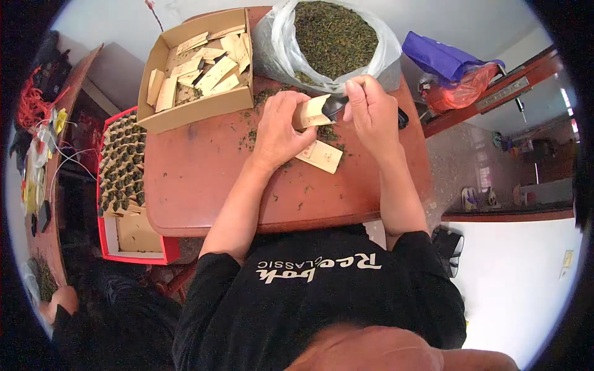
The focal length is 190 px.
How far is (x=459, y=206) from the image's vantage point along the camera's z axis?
4.392 feet

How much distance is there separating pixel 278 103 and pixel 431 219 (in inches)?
63.20

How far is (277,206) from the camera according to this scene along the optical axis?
1.256ft

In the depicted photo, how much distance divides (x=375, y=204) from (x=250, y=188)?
0.905 ft

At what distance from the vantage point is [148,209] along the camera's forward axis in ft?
1.183

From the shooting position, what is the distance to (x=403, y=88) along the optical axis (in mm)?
460

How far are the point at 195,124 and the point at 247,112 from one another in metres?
0.127

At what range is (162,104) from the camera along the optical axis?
356mm

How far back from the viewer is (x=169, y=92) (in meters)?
0.361

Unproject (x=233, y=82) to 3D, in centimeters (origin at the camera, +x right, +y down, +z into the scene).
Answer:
(-14.2, -22.9, 36.6)

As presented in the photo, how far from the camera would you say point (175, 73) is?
37.2 centimetres

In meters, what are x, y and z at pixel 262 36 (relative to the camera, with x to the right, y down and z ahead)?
(-0.080, -0.339, 0.334)

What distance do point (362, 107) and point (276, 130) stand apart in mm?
134

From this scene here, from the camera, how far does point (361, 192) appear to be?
40.0 centimetres

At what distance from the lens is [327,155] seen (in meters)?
0.389

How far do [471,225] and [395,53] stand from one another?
5.481 ft

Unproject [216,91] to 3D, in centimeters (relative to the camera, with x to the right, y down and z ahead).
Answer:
(-18.9, -21.7, 37.7)

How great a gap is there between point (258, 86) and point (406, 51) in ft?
1.699
